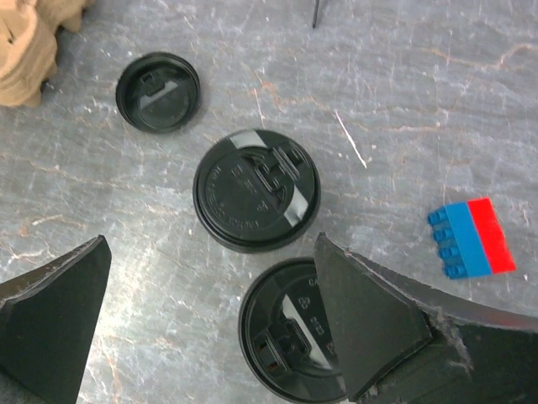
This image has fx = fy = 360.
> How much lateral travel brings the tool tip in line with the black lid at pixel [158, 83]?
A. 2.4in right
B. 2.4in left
B
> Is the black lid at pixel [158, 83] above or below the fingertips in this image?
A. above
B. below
A
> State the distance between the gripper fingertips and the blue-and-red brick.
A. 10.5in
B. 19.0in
A
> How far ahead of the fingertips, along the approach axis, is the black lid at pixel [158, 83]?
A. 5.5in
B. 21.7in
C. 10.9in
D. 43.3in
C
